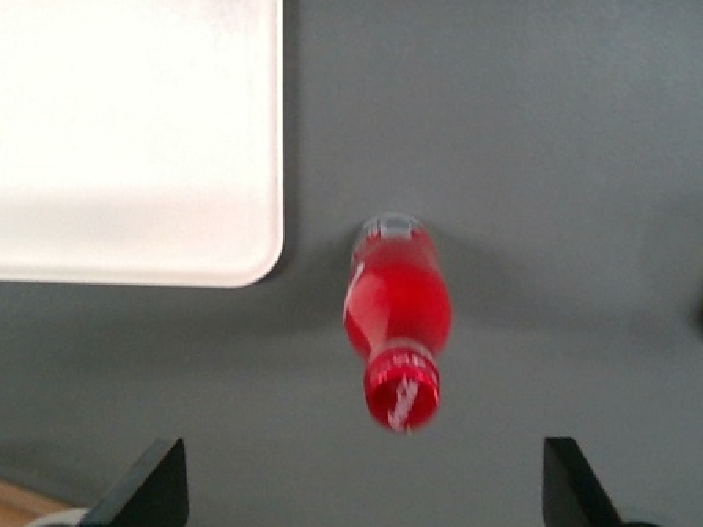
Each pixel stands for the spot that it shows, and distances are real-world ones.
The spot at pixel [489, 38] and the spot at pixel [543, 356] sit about 8 inches from each other.
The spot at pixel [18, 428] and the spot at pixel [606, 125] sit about 17 inches from each other.
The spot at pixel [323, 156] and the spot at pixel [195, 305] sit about 5 inches from each other.
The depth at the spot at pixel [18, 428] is 17 inches.
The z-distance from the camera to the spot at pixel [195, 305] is 16 inches.
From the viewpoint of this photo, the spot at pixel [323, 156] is 15 inches away.
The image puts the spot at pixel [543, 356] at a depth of 16 inches.
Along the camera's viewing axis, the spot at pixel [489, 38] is 14 inches out.
